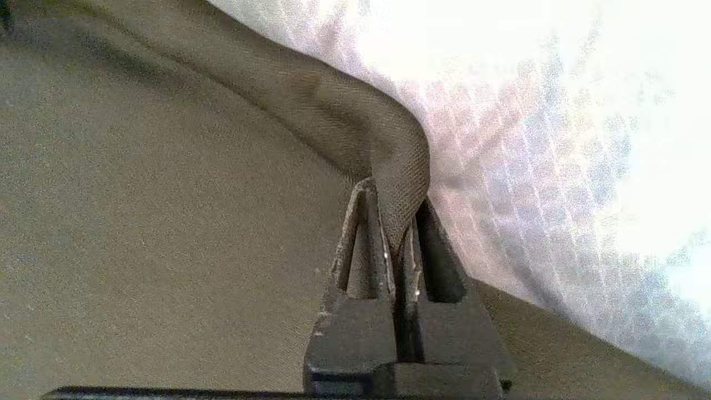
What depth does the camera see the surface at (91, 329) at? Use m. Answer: 0.128 metres
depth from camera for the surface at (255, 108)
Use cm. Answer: 12.5 centimetres
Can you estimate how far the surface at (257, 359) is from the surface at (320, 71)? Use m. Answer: 0.102 metres
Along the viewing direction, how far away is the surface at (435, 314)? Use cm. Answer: 7.7 centimetres
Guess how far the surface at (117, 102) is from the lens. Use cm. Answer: 12.9 centimetres
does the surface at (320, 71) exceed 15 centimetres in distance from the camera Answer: no
